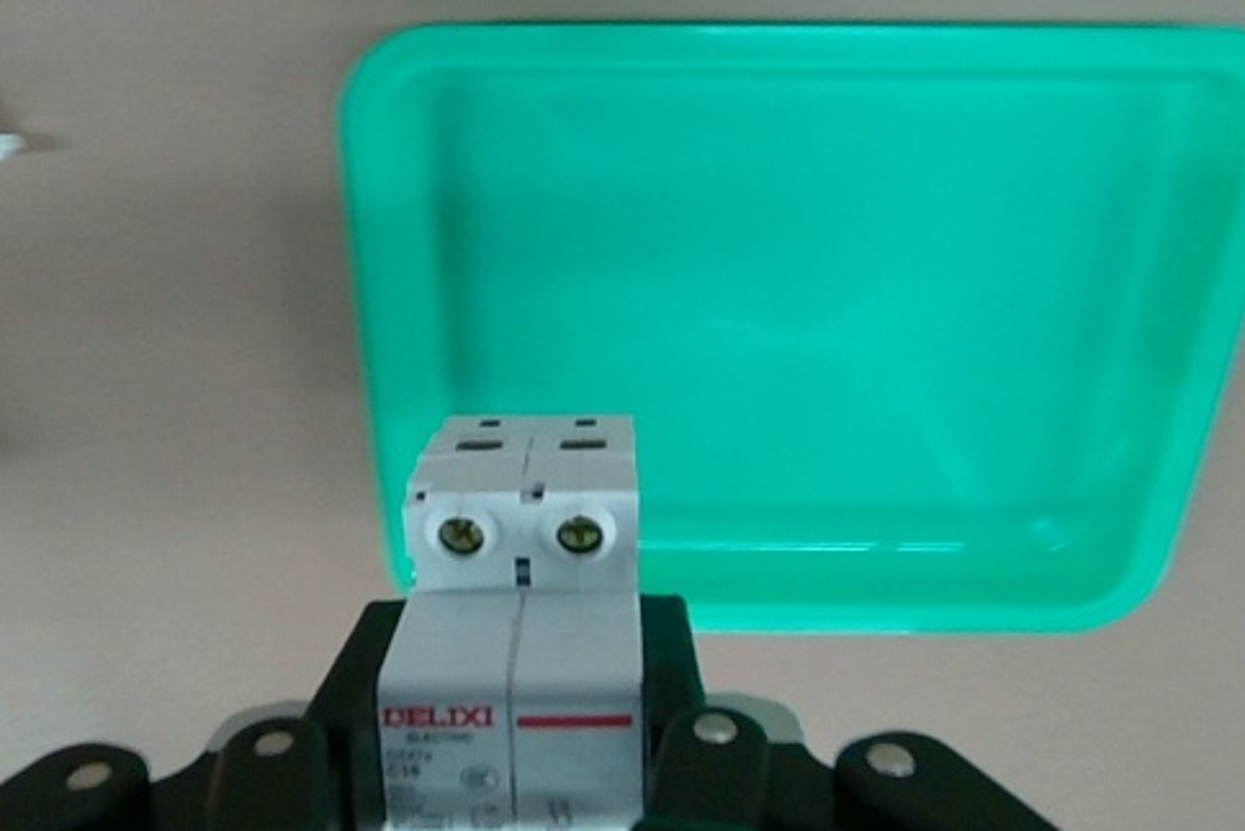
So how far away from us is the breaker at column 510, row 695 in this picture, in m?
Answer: Roughly 0.133 metres
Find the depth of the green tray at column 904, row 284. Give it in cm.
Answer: Roughly 39.5 centimetres
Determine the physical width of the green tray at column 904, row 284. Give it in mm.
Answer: Roughly 335 millimetres
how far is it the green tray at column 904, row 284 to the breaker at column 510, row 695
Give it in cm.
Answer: Roughly 30.0 centimetres
